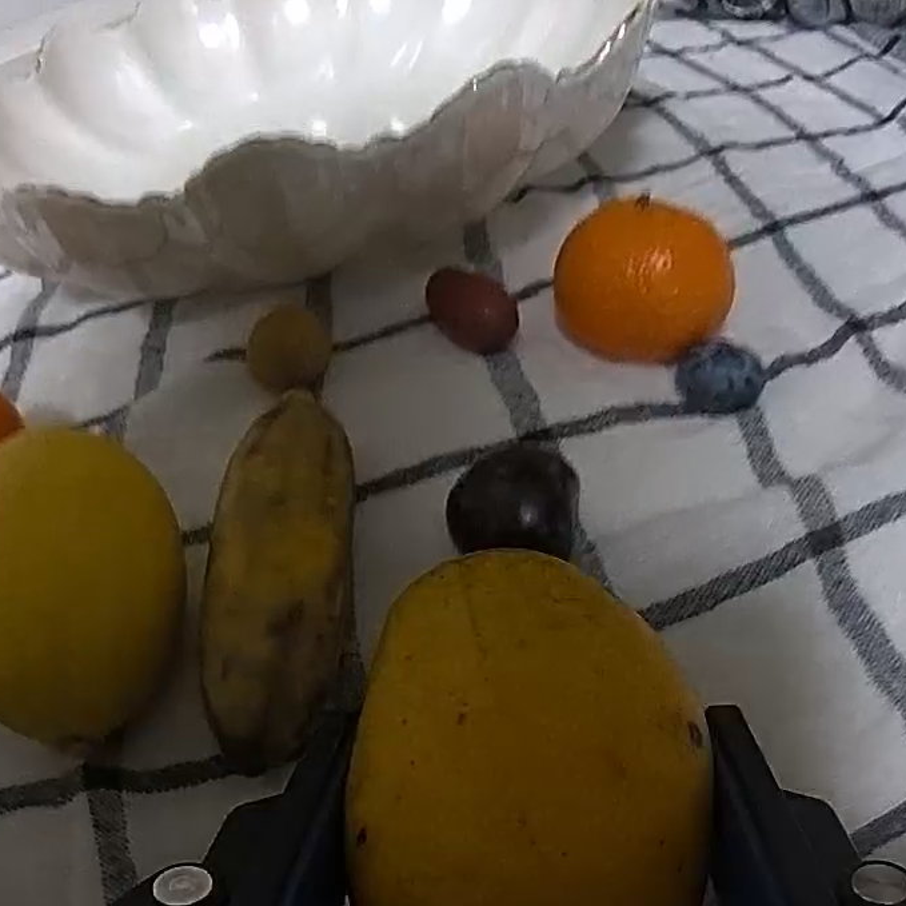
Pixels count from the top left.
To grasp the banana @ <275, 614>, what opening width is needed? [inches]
Roughly 1.1 inches
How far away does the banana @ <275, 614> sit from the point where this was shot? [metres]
Roughly 0.140 metres
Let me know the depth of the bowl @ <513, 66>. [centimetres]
Roughly 18.0 centimetres
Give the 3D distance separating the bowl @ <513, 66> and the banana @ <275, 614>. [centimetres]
Roughly 13.9 centimetres
